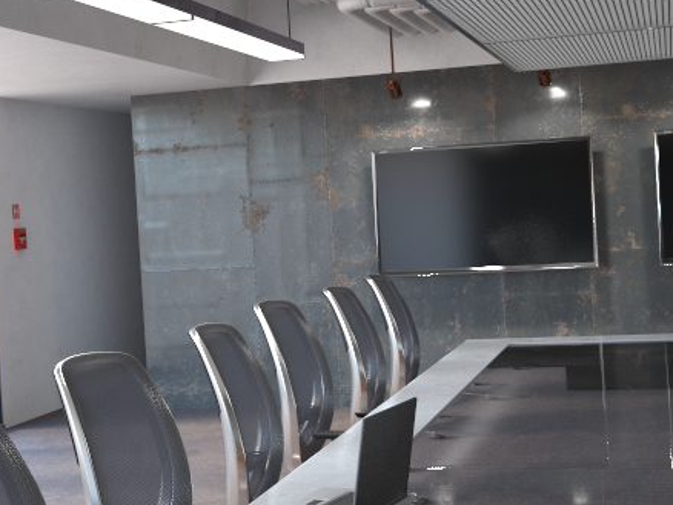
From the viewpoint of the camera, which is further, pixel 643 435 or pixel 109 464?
pixel 643 435

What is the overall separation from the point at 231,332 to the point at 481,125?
18.5ft

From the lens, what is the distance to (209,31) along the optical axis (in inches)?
262

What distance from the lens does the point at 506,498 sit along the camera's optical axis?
3701 millimetres

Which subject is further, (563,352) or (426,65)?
(426,65)

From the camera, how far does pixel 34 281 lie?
10.9 meters

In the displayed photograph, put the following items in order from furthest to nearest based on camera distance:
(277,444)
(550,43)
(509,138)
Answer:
(509,138), (550,43), (277,444)

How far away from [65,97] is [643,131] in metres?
4.41

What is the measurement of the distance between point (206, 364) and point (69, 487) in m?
3.67

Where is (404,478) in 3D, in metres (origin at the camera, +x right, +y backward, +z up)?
(0.18, -3.69, -0.61)

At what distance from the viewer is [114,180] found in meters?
12.7

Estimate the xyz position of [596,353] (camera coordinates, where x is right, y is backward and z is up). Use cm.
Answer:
(129, -686, -50)

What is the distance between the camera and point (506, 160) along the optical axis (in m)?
10.1

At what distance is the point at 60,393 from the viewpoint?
3.77 metres

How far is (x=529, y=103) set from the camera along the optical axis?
10.1 metres

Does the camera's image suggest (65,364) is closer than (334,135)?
Yes

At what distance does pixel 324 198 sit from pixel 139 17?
462 centimetres

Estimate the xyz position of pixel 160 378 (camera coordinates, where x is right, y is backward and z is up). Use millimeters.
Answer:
(-1419, -10924, -1015)

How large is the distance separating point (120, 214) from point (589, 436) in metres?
8.75

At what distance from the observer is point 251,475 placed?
183 inches

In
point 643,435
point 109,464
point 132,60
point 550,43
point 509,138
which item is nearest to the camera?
point 109,464

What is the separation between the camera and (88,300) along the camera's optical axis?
39.2ft

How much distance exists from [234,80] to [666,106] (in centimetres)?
316
